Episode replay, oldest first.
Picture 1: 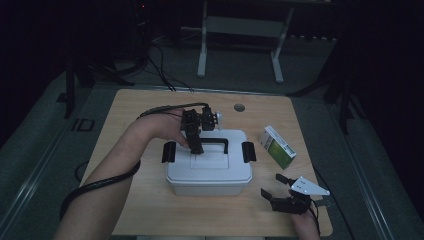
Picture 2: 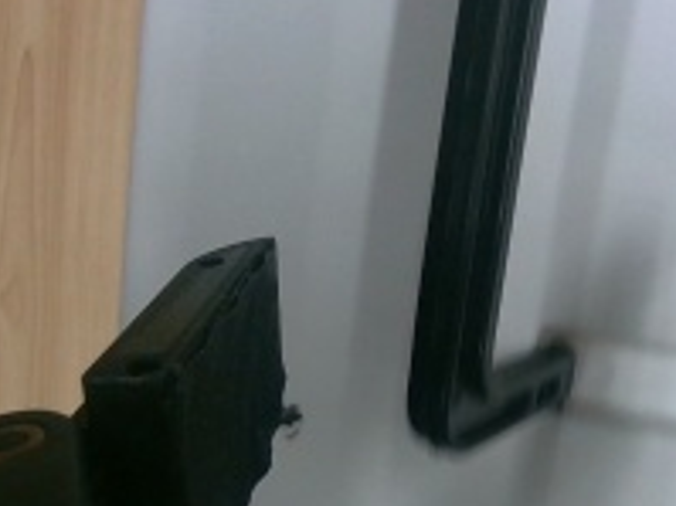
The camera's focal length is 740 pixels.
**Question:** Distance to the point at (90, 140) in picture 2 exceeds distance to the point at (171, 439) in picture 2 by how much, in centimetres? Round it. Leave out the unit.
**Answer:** 24

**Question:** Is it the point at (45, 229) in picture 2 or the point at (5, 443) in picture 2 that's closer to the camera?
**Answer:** point at (5, 443) in picture 2

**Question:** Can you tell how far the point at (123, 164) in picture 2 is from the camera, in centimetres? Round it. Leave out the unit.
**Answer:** 31

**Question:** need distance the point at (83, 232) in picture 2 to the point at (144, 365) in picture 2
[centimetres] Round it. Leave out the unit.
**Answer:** 26

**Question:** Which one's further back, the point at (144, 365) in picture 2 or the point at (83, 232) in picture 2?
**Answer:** point at (83, 232) in picture 2

